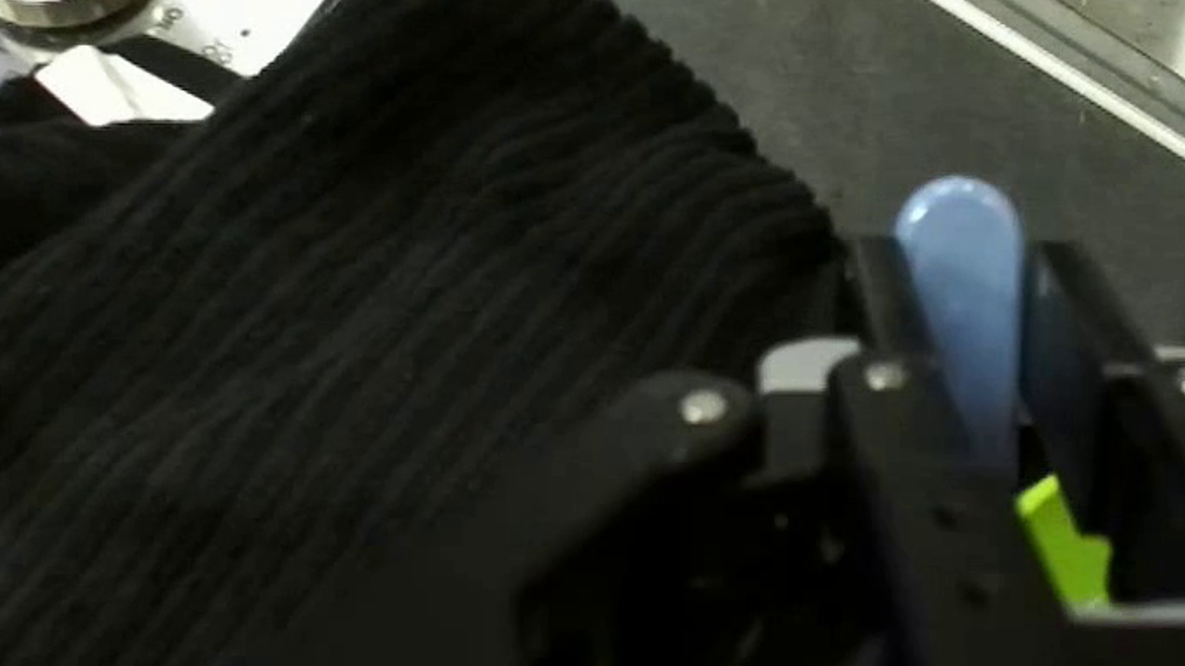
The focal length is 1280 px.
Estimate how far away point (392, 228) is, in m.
0.212
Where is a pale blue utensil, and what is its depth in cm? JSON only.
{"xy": [971, 346], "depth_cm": 15.9}
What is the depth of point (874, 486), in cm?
10.2
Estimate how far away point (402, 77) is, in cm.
22.2
